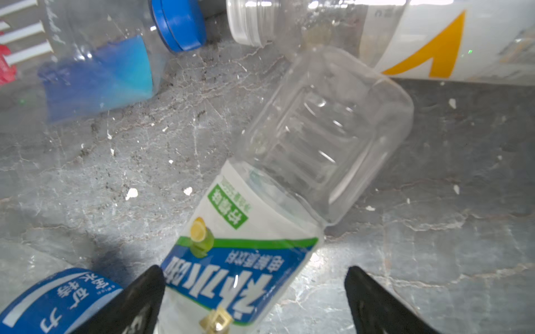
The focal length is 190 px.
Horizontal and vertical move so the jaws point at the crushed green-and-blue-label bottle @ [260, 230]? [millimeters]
right: 0 mm / up: 24 mm
